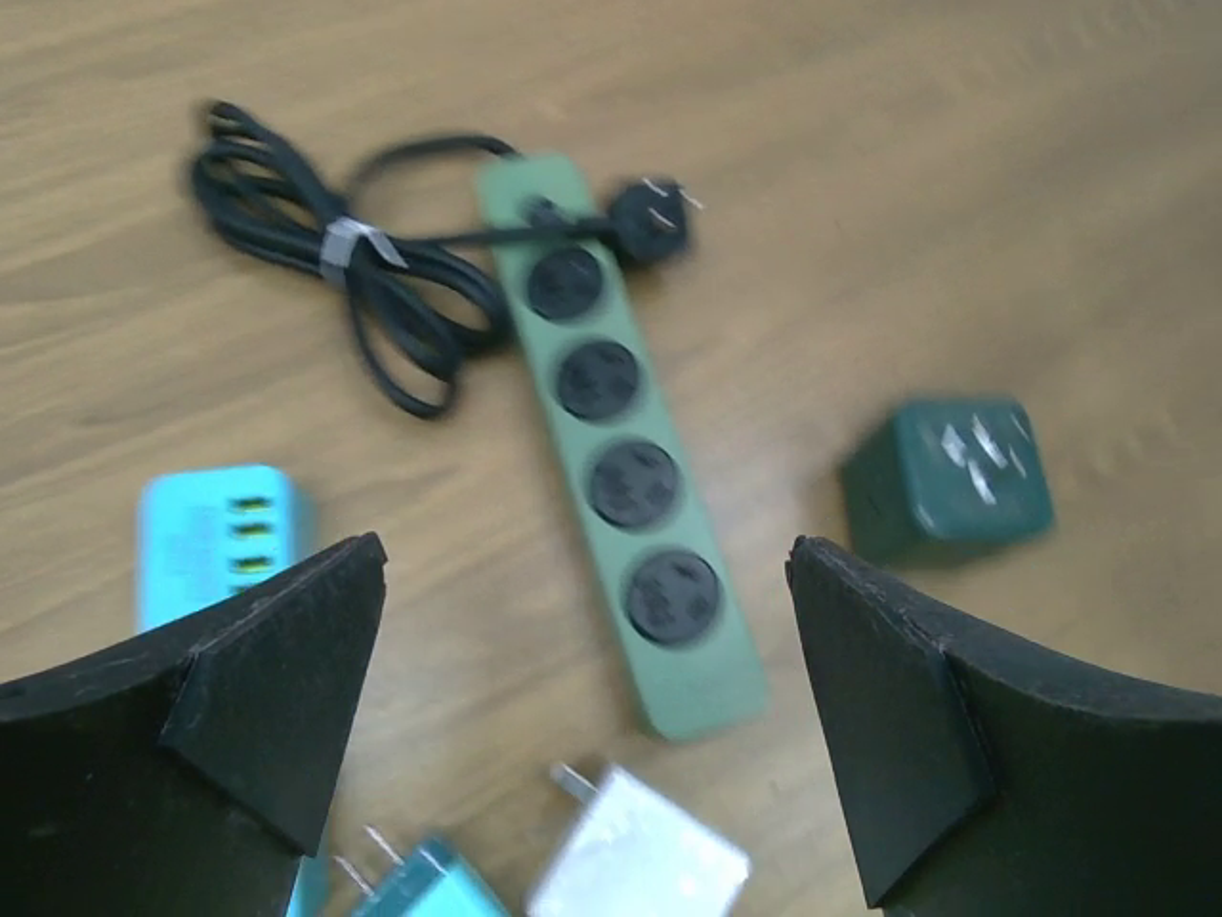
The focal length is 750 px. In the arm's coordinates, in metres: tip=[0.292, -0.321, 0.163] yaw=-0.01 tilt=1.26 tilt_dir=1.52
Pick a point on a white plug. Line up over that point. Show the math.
White plug: at (638, 858)
Where the gripper would land: (559, 649)
Gap right in the picture ~ 0.027 m
Gap up in the picture ~ -0.070 m
Picture right, in the arm's axes = (cos(yaw), sin(yaw)) = (cos(-0.01), sin(-0.01)) = (1.000, -0.010)
Picture up, in the arm's axes = (-sin(yaw), cos(yaw)) = (0.010, 1.000)
Move = gap right * picture right + gap up * picture up = 0.027 * (1.000, -0.010) + (-0.070) * (0.010, 1.000) = (0.026, -0.070) m
Target = tip + move = (0.292, -0.321) + (0.026, -0.070) = (0.318, -0.391) m
Distance to move = sqrt(0.026**2 + (-0.070)**2) = 0.075 m
Already lined up (within 0.02 m)? 0.075 >= 0.02, so no
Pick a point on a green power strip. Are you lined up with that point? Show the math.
Green power strip: at (676, 616)
Where the gripper would land: (559, 649)
Gap right in the picture ~ 0.041 m
Gap up in the picture ~ 0.009 m
Picture right, in the arm's axes = (cos(yaw), sin(yaw)) = (cos(-0.01), sin(-0.01)) = (1.000, -0.010)
Picture up, in the arm's axes = (-sin(yaw), cos(yaw)) = (0.010, 1.000)
Move = gap right * picture right + gap up * picture up = 0.041 * (1.000, -0.010) + 0.009 * (0.010, 1.000) = (0.041, 0.009) m
Target = tip + move = (0.292, -0.321) + (0.041, 0.009) = (0.333, -0.312) m
Distance to move = sqrt(0.041**2 + 0.009**2) = 0.042 m
Lined up (within 0.02 m)? 0.042 >= 0.02, so no
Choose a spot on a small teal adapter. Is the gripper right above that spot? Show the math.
Small teal adapter: at (218, 530)
Where the gripper would land: (559, 649)
Gap right in the picture ~ -0.121 m
Gap up in the picture ~ 0.036 m
Picture right, in the arm's axes = (cos(yaw), sin(yaw)) = (cos(-0.01), sin(-0.01)) = (1.000, -0.010)
Picture up, in the arm's axes = (-sin(yaw), cos(yaw)) = (0.010, 1.000)
Move = gap right * picture right + gap up * picture up = -0.121 * (1.000, -0.010) + 0.036 * (0.010, 1.000) = (-0.121, 0.037) m
Target = tip + move = (0.292, -0.321) + (-0.121, 0.037) = (0.171, -0.284) m
Distance to move = sqrt((-0.121)**2 + 0.037**2) = 0.127 m
Lined up (within 0.02 m)? 0.127 >= 0.02, so no
